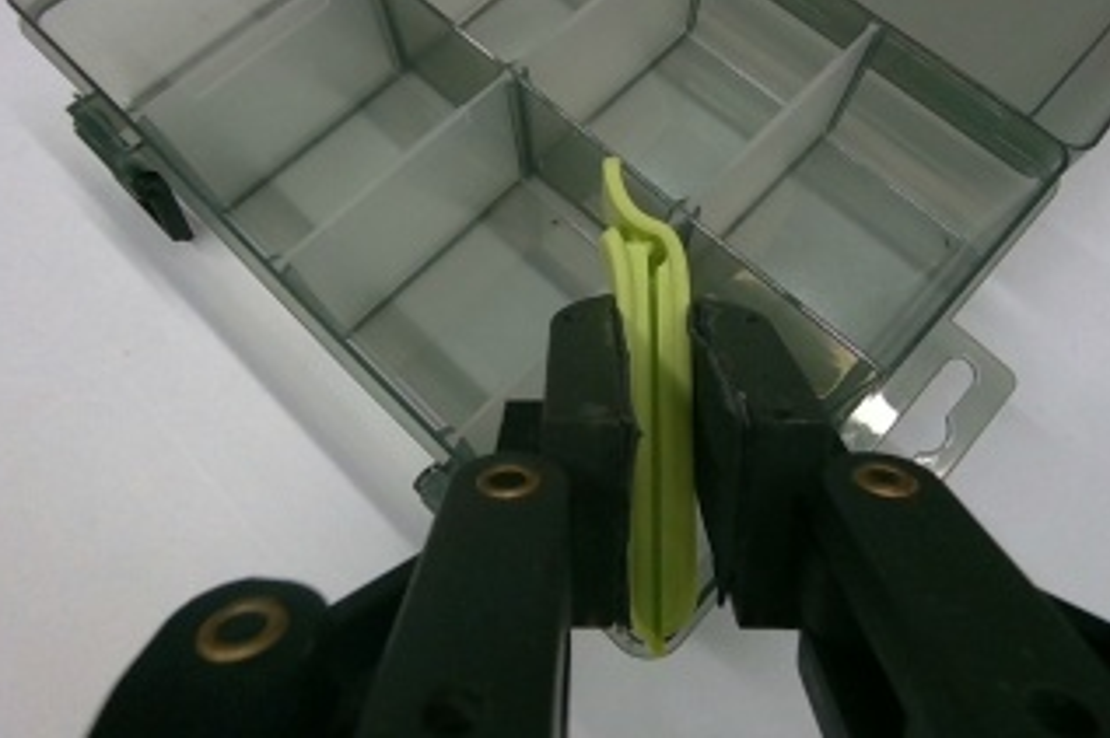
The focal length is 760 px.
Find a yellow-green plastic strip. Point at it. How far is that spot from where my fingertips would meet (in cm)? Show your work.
Where the fingertips would meet: pixel (650, 361), depth ≈ 11.2 cm
Yellow-green plastic strip: pixel (639, 243), depth ≈ 8.9 cm
Ahead = object depth - fingertip depth = 8.9 - 11.2 = -2.3 cm
Right of the fingertips ≈ -0.3 cm
Down from the fingertips ≈ -1.5 cm
Total distance = √(ahead² + right² + down²) = √((-2.3)² + (-0.3)² + (-1.5)²) = 2.8 cm
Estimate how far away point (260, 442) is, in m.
0.174
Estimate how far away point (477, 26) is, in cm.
21.5
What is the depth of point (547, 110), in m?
0.158
